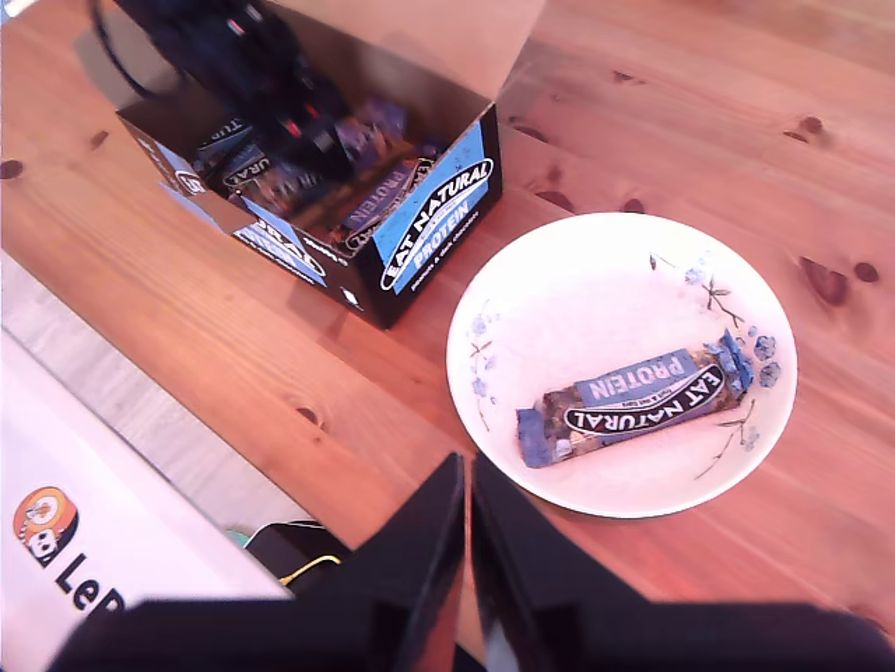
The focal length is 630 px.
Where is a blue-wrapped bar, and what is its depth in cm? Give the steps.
Position in the image: (636, 401)
Opposite edges: (518, 443), (749, 361)
Apparent size = √((749 − 518)² + (443 − 361)²) = 245 px
Real size ≈ 13.5 cm
Depth = focal length × real size ÷ apparent size = 630 × 13.5 ÷ 245 = 34.7 cm
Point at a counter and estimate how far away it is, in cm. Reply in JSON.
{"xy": [867, 156], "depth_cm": 44.7}
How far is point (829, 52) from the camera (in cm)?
49.9
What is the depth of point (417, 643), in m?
0.077
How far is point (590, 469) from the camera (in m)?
0.358
